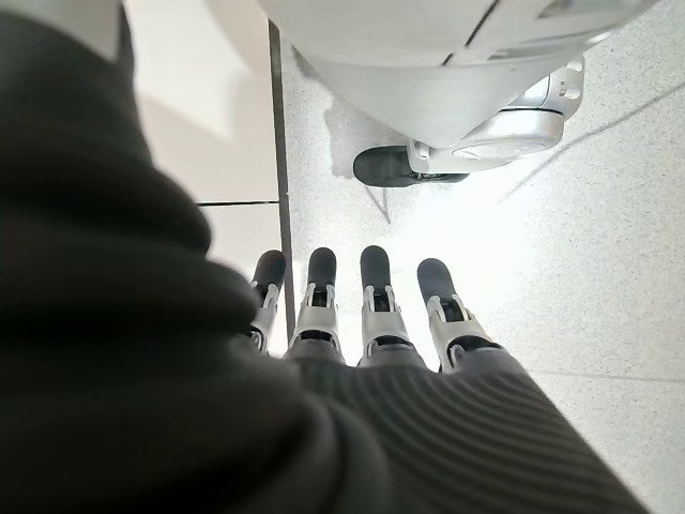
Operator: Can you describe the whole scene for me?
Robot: A camera on a robot's wrist looks down past a dark ribbed surface at four silver fingers with black rounded tips, while a thumb with a dark tip reaches in from the upper right beside a smooth whitish casing. Below is a brightly lit pale speckled floor, with a dark line separating it from smoother, cream-coloured tiles on the left. The dark, ridged shape filling the left side is close to the camera and blurry.
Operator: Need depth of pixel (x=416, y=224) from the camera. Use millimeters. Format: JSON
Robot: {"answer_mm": 556}
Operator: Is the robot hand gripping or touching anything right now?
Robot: No, nothing that can be seen.
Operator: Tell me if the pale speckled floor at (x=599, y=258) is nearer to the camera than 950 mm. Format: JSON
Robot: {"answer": true}
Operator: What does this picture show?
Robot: It shows a robotic hand with dark fingertips seen from its wrist, hovering over a pale floor.
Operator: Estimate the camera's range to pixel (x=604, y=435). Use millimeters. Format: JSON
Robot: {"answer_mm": 519}
